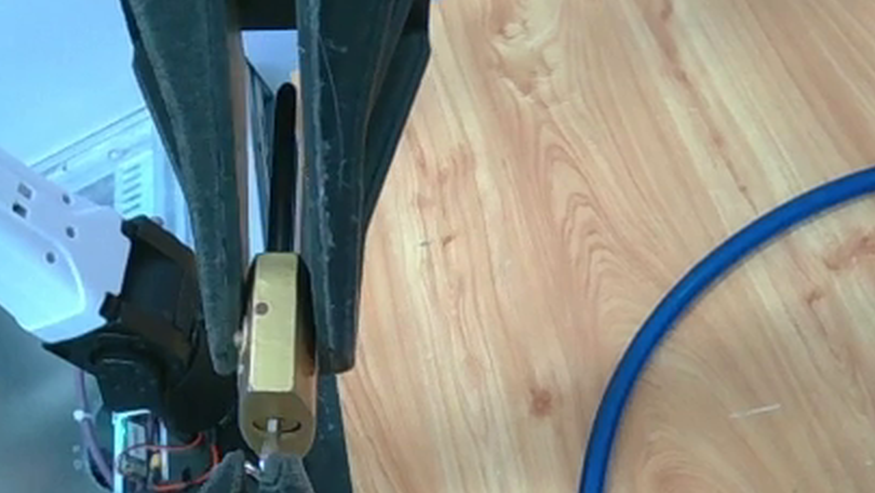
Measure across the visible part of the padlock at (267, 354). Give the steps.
True span ~ 1.1 cm
Opposite edges: (243, 354), (312, 354)
Span in pixels = 312 - 243 = 69 px
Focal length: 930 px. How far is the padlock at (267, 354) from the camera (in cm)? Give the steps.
Depth = focal length * true span / span in pixels = 930 * 1.1 / 69 = 14.8 cm
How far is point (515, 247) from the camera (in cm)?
55.3
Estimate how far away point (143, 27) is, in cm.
14.2
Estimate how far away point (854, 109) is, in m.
0.49
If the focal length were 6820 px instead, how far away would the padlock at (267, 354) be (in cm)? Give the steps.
Depth = focal length * true span / span in pixels = 6820 * 1.1 / 69 = 108.7 cm
